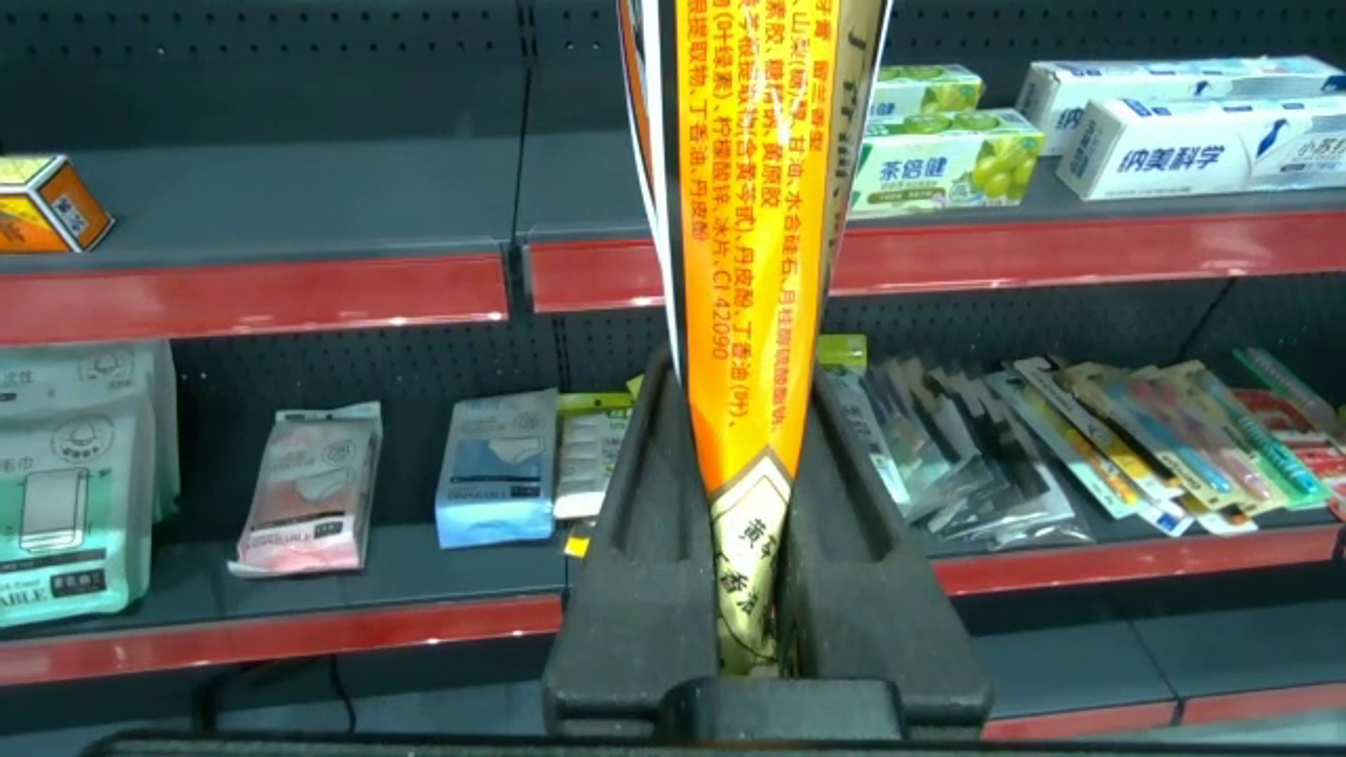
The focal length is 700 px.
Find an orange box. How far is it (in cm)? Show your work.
Location: (53, 217)
Opposite edges: (56, 156), (56, 251)
Size in the image = 251 − 156 = 95 px
Real size ≈ 5.2 cm
Depth = focal length × real size ÷ size in the image = 700 × 5.2 ÷ 95 = 38.3 cm
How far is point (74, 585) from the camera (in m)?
0.68
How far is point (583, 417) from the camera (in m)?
0.84
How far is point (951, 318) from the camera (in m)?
0.89
